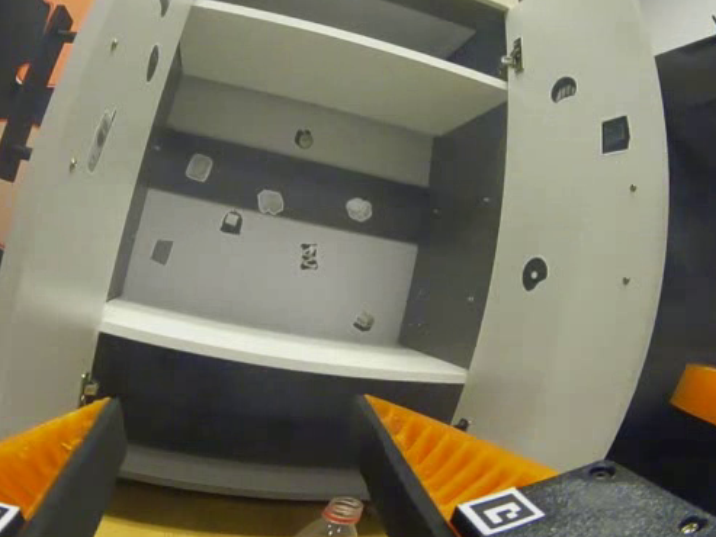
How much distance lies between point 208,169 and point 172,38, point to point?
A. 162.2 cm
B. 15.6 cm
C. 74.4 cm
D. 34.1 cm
D
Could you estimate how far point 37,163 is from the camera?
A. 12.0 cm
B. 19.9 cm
B
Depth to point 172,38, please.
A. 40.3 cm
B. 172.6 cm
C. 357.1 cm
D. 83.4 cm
A
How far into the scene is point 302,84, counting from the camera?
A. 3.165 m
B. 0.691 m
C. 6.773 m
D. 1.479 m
B
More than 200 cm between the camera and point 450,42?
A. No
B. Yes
A
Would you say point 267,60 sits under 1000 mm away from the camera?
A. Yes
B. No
A
